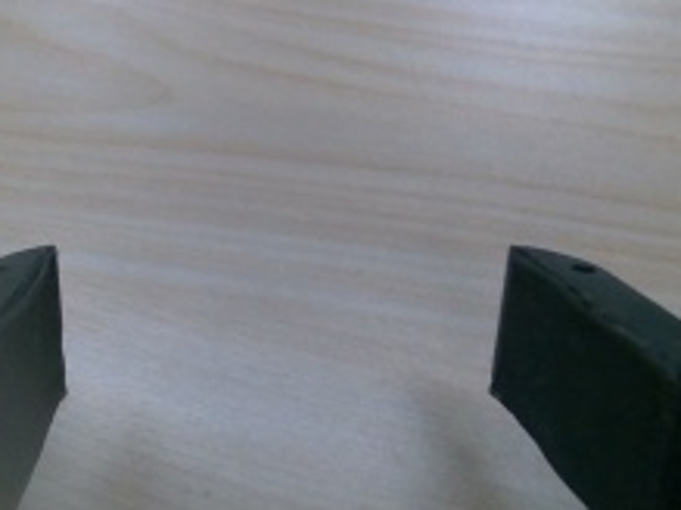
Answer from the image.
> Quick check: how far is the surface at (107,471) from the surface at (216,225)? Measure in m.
0.055 m.
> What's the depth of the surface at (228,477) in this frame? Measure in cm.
11.8 cm.
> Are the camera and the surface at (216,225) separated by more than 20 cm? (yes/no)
No.
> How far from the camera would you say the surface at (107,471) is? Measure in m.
0.116 m.
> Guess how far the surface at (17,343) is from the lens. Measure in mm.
74 mm.
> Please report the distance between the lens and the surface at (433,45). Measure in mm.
173 mm.
